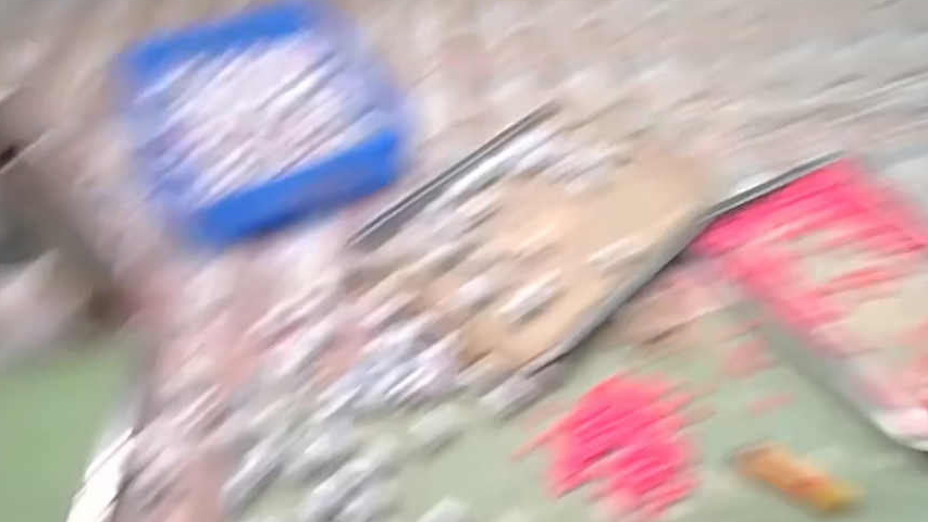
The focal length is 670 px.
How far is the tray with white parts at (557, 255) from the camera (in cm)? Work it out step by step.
Endpoints: (466, 358), (685, 154)
Real size ≈ 29.6 cm
Size in the image = √((685 - 466)² + (358 - 154)²) = 299 px
Distance from the camera = focal length · real size / size in the image = 670 · 29.6 / 299 = 66.3 cm
